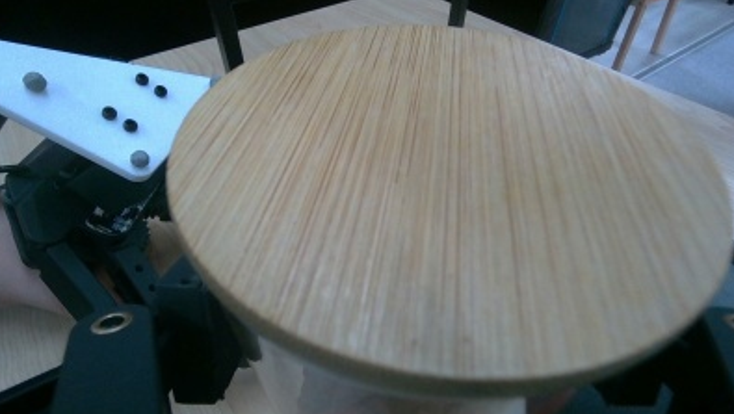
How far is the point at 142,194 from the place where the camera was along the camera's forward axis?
17.2 centimetres

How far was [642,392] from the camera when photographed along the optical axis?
76 millimetres

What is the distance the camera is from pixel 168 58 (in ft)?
1.454

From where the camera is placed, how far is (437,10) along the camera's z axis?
0.580m

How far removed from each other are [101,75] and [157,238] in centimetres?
15.3

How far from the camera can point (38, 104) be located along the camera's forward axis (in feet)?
0.397

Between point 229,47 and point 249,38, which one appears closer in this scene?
point 229,47

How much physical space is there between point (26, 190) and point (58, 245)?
0.023 metres

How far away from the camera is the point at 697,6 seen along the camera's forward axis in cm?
230.4

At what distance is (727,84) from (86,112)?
2314 mm

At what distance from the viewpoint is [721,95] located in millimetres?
1647

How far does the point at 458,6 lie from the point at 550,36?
124.1 centimetres

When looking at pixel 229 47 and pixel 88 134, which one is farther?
pixel 229 47

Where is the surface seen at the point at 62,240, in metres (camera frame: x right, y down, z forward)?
(-0.115, 0.013, 0.150)

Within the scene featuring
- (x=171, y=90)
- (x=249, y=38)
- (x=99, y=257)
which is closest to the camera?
(x=171, y=90)

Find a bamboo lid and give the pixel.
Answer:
[454, 199]

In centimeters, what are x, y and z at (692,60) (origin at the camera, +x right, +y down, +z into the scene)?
(150.6, -68.0, 187.2)

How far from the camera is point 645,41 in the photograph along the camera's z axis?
197.6cm
